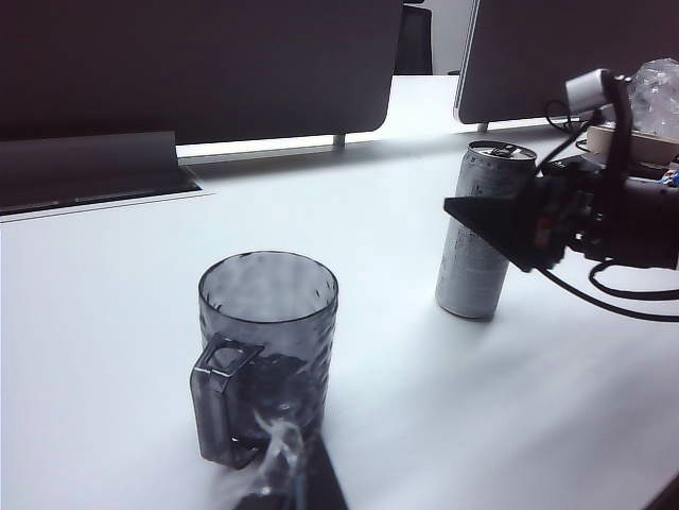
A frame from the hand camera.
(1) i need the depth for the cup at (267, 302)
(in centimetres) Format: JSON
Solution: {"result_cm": 31.1}
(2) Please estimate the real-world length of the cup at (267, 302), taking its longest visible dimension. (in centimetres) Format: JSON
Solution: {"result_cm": 11.9}
